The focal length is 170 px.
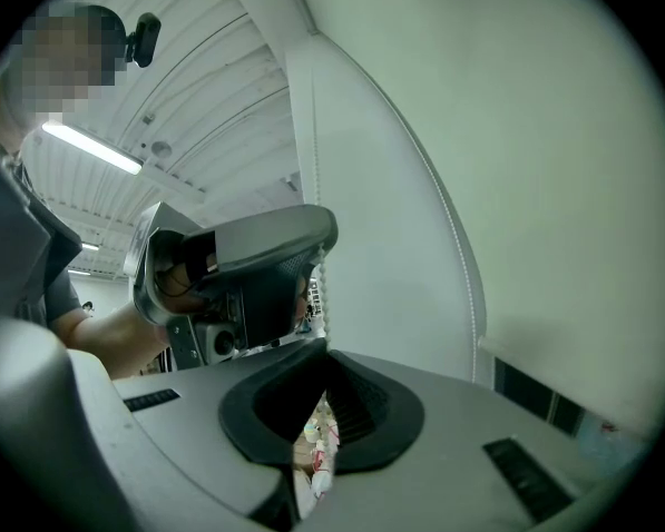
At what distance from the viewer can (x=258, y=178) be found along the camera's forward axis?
172.1 centimetres

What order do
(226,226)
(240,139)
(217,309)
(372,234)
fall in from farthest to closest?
(240,139) → (372,234) → (217,309) → (226,226)

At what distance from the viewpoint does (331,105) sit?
31.2 cm

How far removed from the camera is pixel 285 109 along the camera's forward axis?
1130 millimetres

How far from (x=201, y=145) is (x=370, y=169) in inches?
77.28

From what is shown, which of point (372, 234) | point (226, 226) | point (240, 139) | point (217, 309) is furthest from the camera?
point (240, 139)

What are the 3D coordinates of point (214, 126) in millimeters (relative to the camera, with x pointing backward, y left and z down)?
(-1053, 1072, -1279)

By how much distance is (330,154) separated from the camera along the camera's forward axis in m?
0.287

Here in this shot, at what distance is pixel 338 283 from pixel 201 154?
6.944 ft

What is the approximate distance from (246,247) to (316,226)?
45 millimetres

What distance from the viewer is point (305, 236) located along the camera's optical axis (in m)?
0.101

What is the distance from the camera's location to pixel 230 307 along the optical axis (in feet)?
0.393

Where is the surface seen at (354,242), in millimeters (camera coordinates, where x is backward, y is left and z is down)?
(-251, -34, -36)

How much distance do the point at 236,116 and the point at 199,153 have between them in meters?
0.609

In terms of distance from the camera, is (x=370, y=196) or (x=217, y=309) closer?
(x=217, y=309)

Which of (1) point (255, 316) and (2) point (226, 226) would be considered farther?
(1) point (255, 316)

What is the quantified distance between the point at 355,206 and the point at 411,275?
0.137 m

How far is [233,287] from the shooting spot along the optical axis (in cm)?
11.4

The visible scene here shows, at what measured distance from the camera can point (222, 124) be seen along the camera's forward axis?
1.064 metres

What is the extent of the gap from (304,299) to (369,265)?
0.131 meters

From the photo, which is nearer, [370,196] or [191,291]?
[191,291]

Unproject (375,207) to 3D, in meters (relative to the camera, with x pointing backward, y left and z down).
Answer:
(-0.256, -0.070, -0.093)

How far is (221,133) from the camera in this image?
1147 mm
